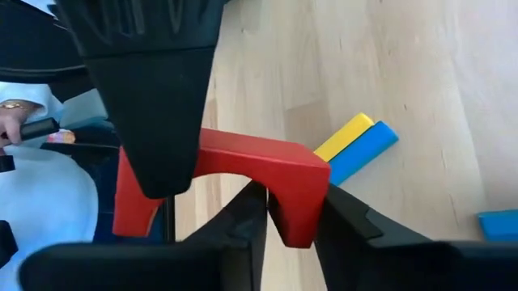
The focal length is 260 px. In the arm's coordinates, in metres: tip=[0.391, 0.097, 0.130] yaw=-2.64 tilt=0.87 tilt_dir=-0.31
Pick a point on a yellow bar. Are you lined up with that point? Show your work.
Yellow bar: pixel (358, 124)
Spot straight below the gripper: (282, 190)
Gap right in the picture ≈ 0.003 m
Gap up in the picture ≈ 0.054 m
Picture right, in the arm's axes = (cos(yaw), sin(yaw)) = (cos(-2.64), sin(-2.64)) = (-0.877, -0.481)
Picture up, in the arm's axes = (-sin(yaw), cos(yaw)) = (0.481, -0.877)
Move = gap right × picture right + gap up × picture up = 0.003 × (-0.877, -0.481) + 0.054 × (0.481, -0.877) = (0.023, -0.049) m
New position = tip + move = (0.391, 0.097) + (0.023, -0.049) = (0.414, 0.048) m
Distance to move = √(0.023² + (-0.049)²) = 0.054 m
Lined up (within 0.02 m)? 0.054 ≥ 0.02, so no
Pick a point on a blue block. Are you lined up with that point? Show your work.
Blue block: pixel (376, 140)
Spot straight below the gripper: (282, 190)
Gap right in the picture ≈ 0.015 m
Gap up in the picture ≈ 0.041 m
Picture right, in the arm's axes = (cos(yaw), sin(yaw)) = (cos(-2.64), sin(-2.64)) = (-0.877, -0.481)
Picture up, in the arm's axes = (-sin(yaw), cos(yaw)) = (0.481, -0.877)
Move = gap right × picture right + gap up × picture up = 0.015 × (-0.877, -0.481) + 0.041 × (0.481, -0.877) = (0.007, -0.043) m
New position = tip + move = (0.391, 0.097) + (0.007, -0.043) = (0.398, 0.054) m
Distance to move = √(0.007² + (-0.043)²) = 0.044 m
Lined up (within 0.02 m)? 0.044 ≥ 0.02, so no
